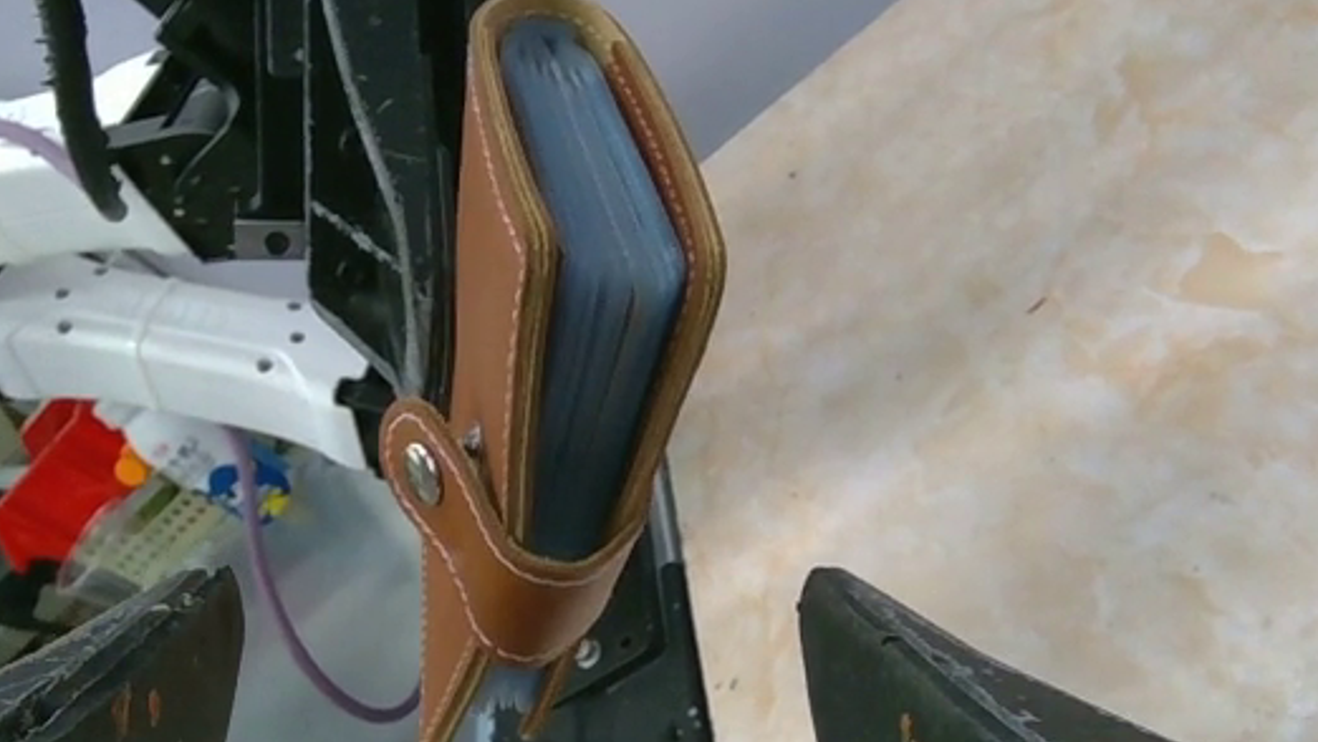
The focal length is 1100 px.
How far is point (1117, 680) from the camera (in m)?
0.333
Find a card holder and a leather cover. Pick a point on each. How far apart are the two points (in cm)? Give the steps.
Card holder: at (589, 256), depth ≈ 12.7 cm
Leather cover: at (513, 604), depth ≈ 14.7 cm
Offset across the image ≈ 4.4 cm
Depth offset = 14.7 - 12.7 = 2.0 cm
Straight-line distance = √(offset across the image² + depth offset²) = √(4.4² + 2.0²) = 4.8 cm
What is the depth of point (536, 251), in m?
0.123
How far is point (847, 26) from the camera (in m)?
0.706
